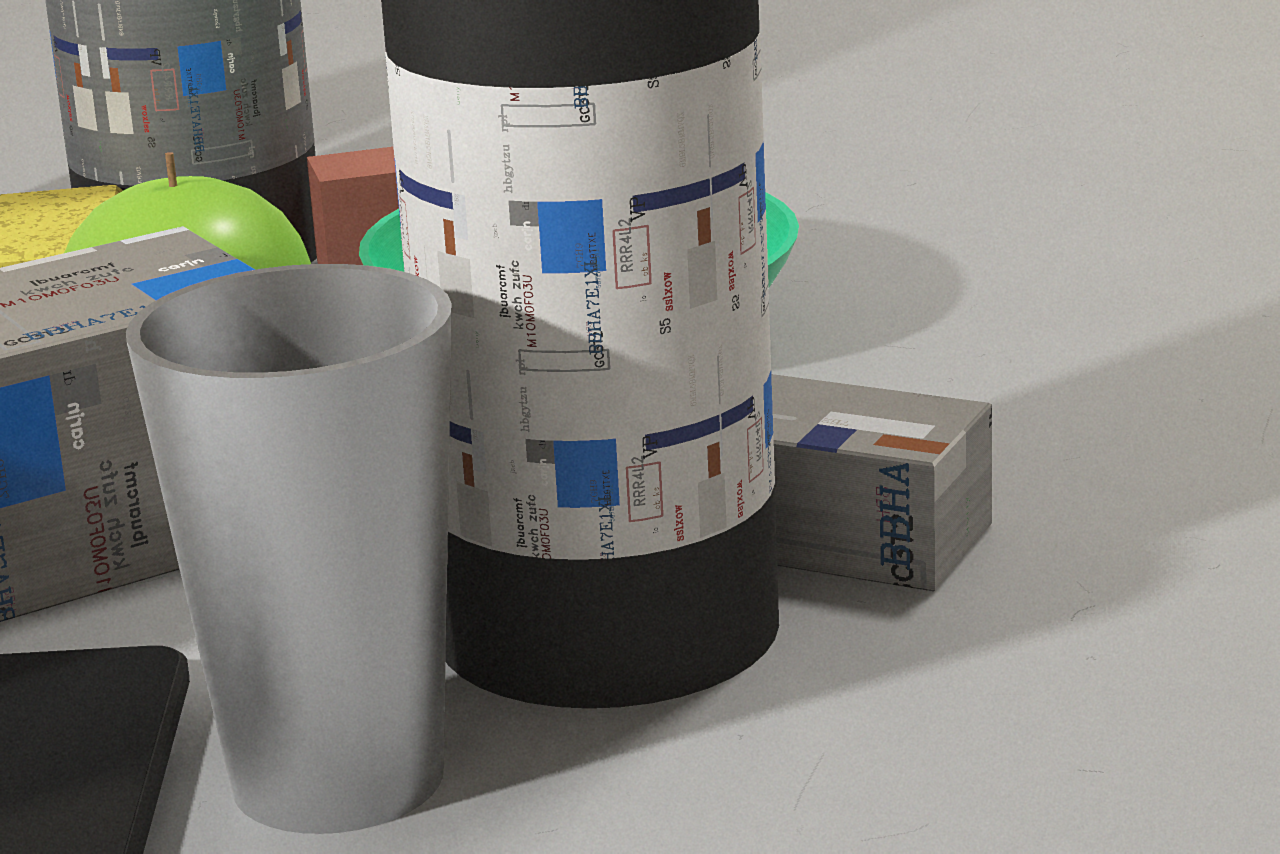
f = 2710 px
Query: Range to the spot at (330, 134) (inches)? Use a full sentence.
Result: Judging by eye, the spot at (330, 134) is 44.3 in from the camera.
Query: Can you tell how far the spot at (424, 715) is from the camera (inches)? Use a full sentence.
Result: Measured from the camera, the spot at (424, 715) is 24.0 in away.
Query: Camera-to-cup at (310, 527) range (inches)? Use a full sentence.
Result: The range from the camera to the cup at (310, 527) is 22.5 in.
